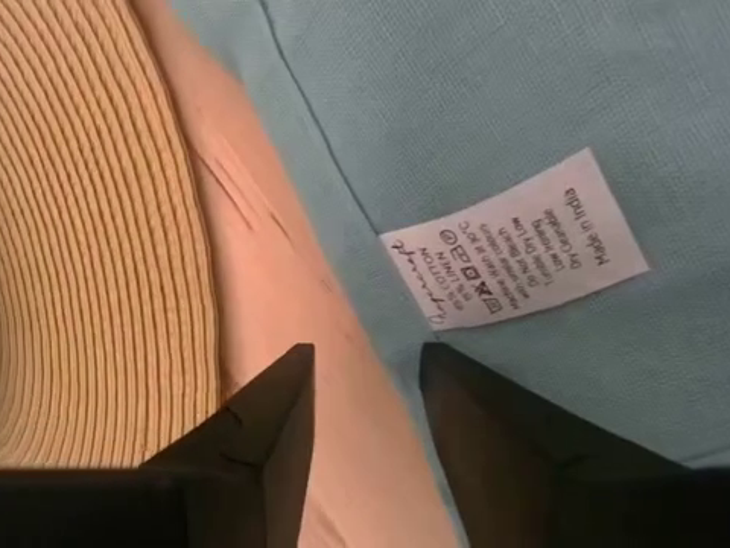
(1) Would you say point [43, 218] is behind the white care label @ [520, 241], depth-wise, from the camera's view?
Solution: Yes
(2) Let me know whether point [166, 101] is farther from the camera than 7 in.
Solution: No
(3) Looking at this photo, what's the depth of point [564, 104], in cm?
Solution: Roughly 8.2 cm from the viewpoint.
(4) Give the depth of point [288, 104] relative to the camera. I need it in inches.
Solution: The depth is 4.0 in.
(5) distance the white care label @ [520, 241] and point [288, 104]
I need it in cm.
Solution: Around 5.3 cm.
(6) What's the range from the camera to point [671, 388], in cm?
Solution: About 8.7 cm.
